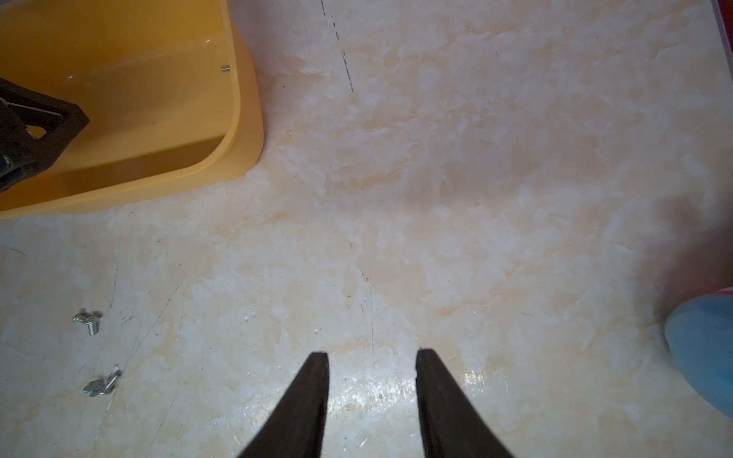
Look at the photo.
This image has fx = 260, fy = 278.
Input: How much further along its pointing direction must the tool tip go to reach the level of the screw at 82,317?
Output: About 12.2 centimeters
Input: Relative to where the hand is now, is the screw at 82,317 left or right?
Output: Left
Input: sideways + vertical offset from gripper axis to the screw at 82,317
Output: 28.1 centimeters to the left / 9.9 centimeters down
